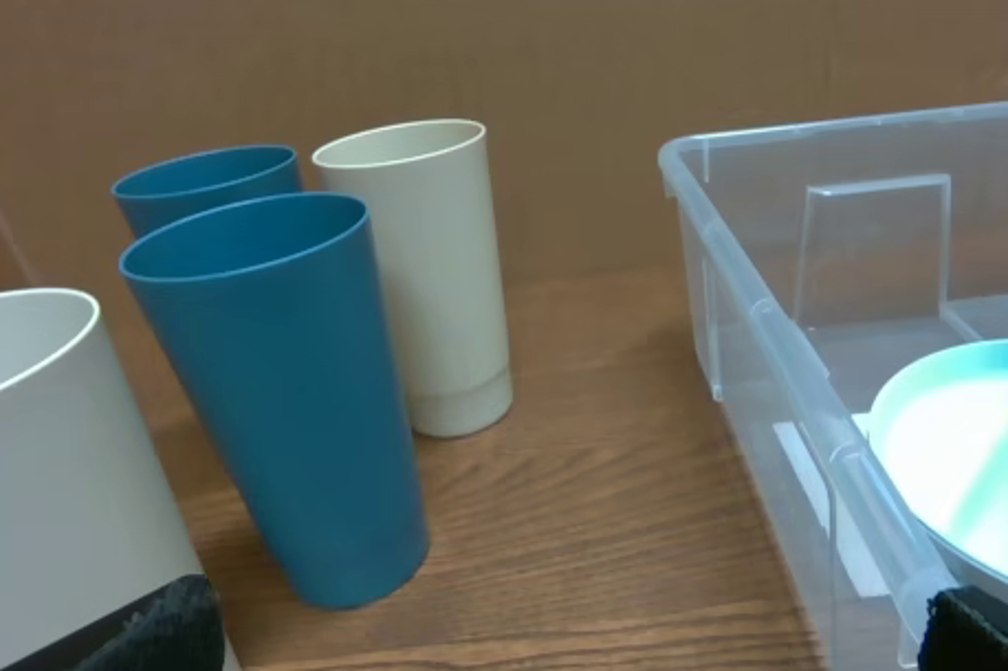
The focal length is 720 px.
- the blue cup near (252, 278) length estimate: 0.179 m.
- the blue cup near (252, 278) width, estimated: 0.074 m.
